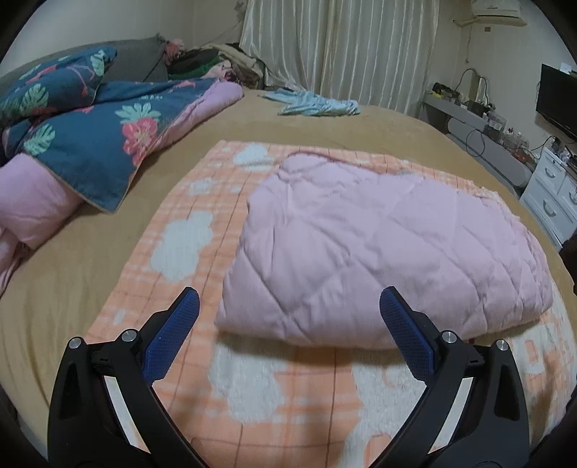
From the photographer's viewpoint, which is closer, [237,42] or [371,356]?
[371,356]

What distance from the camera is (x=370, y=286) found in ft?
0.55

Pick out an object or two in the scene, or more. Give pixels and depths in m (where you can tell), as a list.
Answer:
- orange checked blanket (187, 230): 0.328 m
- bed (73, 280)
- folded pink quilted garment (378, 247): 0.187 m

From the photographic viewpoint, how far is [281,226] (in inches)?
8.18

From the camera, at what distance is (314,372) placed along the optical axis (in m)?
0.18

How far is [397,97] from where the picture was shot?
209.1 cm

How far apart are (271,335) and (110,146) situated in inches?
19.08

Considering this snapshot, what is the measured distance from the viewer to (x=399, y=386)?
16.6 cm

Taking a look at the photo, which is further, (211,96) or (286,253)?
(211,96)

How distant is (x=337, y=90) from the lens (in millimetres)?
2156

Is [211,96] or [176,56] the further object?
[176,56]

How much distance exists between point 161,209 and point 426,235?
0.41 meters

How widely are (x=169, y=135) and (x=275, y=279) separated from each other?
0.57 m

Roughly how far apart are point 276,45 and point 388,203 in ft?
8.32

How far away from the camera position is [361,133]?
0.76m

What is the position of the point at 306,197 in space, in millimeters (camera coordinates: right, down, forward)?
(21, -37, 256)

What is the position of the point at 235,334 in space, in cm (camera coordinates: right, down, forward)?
(-5.4, 11.0, 20.8)

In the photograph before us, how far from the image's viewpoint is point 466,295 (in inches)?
6.09
